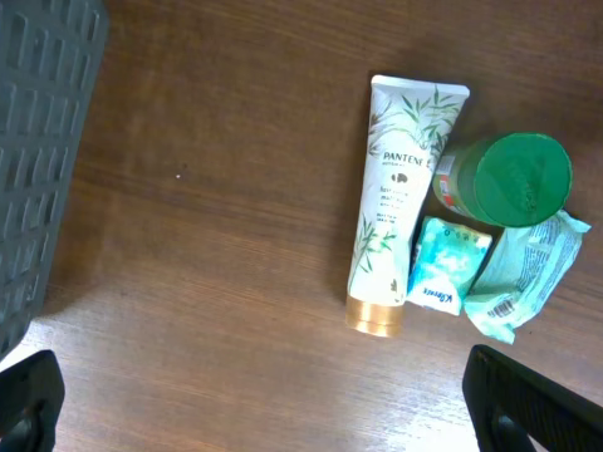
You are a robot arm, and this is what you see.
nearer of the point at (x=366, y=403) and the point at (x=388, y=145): The point at (x=388, y=145)
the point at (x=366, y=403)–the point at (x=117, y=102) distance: 0.365 metres
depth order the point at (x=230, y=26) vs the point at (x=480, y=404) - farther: The point at (x=230, y=26)
